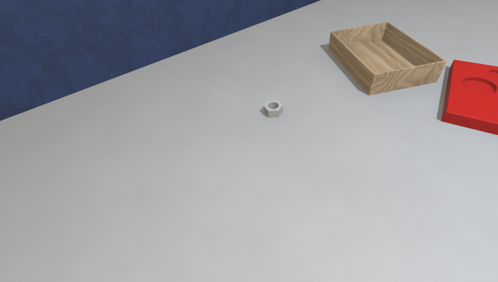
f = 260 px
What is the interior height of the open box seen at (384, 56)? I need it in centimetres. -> About 2.7 cm.
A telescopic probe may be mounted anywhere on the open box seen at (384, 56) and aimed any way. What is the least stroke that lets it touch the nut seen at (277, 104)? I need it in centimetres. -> About 10.7 cm.
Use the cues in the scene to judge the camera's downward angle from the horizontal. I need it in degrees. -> About 46°.
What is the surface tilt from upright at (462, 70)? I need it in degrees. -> About 90°.
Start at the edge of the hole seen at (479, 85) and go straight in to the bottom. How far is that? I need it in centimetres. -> About 0.4 cm.
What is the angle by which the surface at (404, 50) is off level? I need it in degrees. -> About 90°.
